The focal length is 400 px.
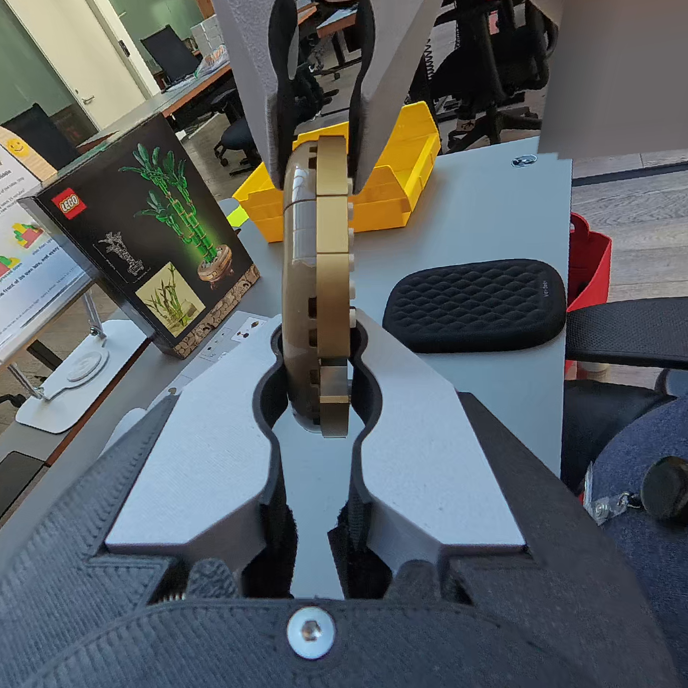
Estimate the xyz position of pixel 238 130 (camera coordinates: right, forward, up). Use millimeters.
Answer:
(-680, 2537, 1346)

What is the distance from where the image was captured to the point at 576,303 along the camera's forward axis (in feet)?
3.21

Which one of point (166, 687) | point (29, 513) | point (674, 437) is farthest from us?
point (29, 513)

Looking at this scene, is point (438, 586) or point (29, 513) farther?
point (29, 513)

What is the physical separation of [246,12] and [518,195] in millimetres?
554

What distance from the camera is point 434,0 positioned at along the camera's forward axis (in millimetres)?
111

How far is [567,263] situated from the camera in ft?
1.51

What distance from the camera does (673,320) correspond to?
0.43 metres

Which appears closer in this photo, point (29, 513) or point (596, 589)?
point (596, 589)

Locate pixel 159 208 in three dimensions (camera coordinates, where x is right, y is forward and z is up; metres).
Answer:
(-0.240, 0.510, 0.174)

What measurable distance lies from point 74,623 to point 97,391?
63.3cm

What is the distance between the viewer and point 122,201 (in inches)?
18.58

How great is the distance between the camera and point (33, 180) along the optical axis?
0.54 metres

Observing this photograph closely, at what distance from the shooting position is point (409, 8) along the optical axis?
4.32 inches

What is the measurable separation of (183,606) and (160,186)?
0.56m

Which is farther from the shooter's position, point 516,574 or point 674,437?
point 674,437

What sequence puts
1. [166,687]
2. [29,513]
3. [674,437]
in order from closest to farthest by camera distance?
1. [166,687]
2. [674,437]
3. [29,513]

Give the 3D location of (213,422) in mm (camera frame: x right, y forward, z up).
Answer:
(-29, 85, -17)

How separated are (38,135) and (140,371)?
327.6cm

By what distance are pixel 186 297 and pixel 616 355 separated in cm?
52.4

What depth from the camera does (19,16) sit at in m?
3.65

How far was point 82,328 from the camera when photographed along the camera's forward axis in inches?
97.34

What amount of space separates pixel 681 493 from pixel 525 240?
0.38 m
